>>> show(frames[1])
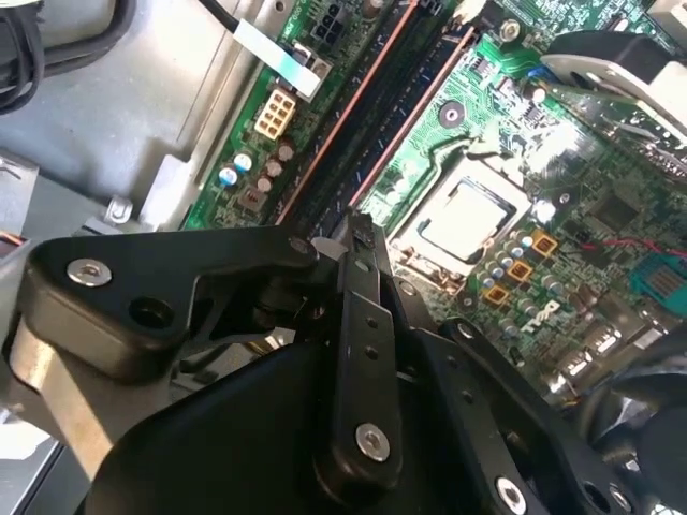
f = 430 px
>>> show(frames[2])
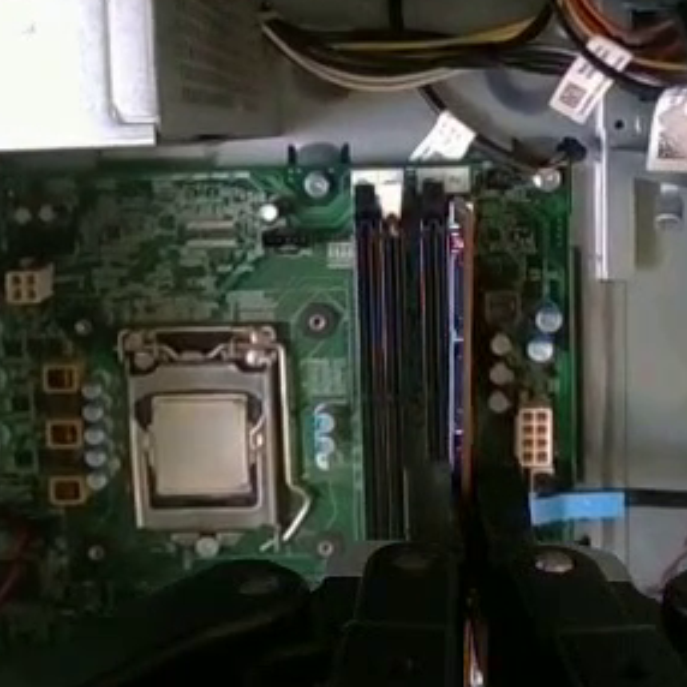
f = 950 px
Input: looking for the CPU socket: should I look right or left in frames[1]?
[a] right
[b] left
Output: [a] right
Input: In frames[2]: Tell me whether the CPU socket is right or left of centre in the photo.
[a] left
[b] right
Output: [a] left
